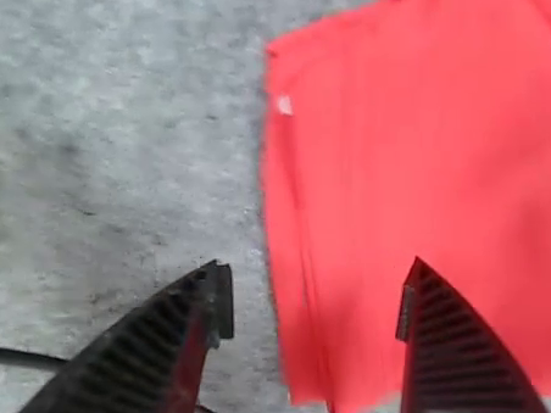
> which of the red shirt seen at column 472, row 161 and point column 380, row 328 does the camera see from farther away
Point column 380, row 328.
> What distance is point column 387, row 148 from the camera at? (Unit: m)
0.136 m.
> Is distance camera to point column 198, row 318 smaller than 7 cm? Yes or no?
No.
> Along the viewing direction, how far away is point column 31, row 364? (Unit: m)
0.170 m.
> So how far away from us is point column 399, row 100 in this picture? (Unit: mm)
130 mm.
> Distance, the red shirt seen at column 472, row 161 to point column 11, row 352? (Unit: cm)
14.2 cm.
